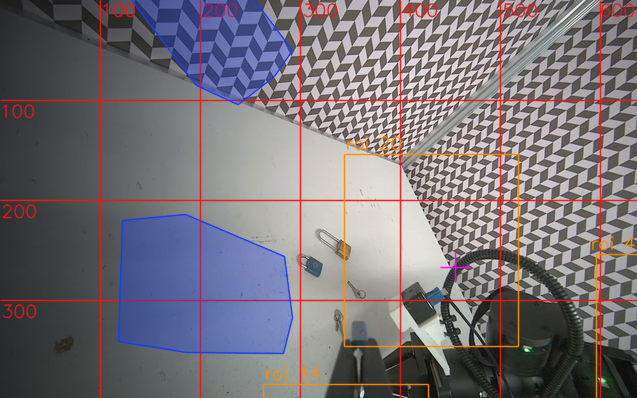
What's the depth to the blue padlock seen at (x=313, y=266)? Approximately 382 mm.
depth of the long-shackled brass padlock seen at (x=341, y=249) Approximately 436 mm.
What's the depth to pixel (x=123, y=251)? Approximately 274 mm.
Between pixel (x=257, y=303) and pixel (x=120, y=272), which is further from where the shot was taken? Pixel (x=257, y=303).
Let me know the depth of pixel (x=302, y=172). Approximately 507 mm.
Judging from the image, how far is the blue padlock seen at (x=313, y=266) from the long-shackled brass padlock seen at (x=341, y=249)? Approximately 76 mm.
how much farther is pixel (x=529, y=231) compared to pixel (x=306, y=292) Approximately 221 mm.
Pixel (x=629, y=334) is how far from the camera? Approximately 414 mm.
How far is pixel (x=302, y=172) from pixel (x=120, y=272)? Approximately 319 mm.
